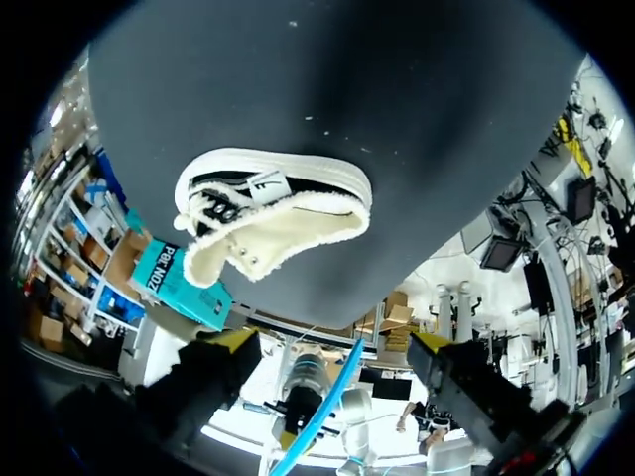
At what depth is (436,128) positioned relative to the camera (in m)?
0.142

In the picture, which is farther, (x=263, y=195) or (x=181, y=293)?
(x=181, y=293)

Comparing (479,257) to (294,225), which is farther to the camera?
(479,257)

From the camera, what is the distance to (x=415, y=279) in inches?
73.22

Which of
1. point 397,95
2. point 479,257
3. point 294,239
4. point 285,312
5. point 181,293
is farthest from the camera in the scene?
point 479,257

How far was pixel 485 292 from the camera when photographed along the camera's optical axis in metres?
1.779

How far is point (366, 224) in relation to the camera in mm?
200

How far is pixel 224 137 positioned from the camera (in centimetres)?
18.9

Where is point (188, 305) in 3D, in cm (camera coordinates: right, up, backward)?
(-37.9, -13.9, -44.7)

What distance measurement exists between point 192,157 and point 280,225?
0.533 feet

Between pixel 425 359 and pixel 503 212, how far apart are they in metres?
1.117

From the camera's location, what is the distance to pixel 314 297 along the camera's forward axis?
536 mm

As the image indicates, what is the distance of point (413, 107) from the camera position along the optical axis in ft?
0.436

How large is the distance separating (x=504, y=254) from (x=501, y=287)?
1.342 m

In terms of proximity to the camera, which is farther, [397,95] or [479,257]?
[479,257]

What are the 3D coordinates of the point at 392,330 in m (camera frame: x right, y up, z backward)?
(0.910, -1.141, -2.837)

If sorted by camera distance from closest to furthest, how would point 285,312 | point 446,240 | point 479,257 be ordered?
point 446,240
point 285,312
point 479,257

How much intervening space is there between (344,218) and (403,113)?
0.133m

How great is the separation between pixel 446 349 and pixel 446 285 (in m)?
2.102

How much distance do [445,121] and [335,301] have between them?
46.6 cm

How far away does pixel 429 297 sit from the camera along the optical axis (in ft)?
6.988

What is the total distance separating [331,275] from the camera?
1.324ft

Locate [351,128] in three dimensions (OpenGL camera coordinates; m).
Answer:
(0.019, 0.114, -0.164)
